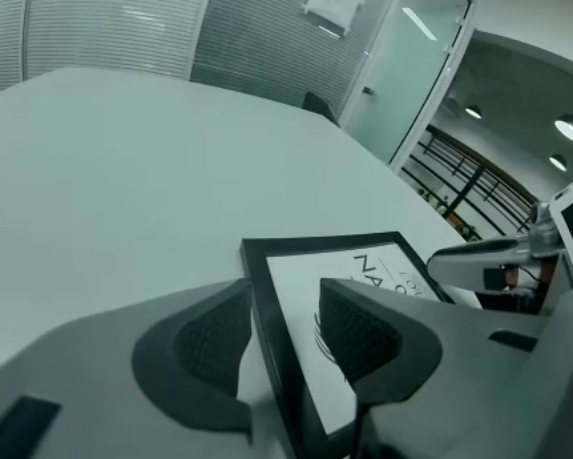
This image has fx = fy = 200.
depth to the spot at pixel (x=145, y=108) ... 28.5cm
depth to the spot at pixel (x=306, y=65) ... 99.9cm
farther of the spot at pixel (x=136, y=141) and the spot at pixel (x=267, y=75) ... The spot at pixel (x=267, y=75)
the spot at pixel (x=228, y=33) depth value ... 72.9cm
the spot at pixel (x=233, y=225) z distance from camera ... 18.6cm
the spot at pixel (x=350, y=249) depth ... 20.7cm
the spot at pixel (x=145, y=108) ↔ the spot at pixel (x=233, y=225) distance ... 32.1cm
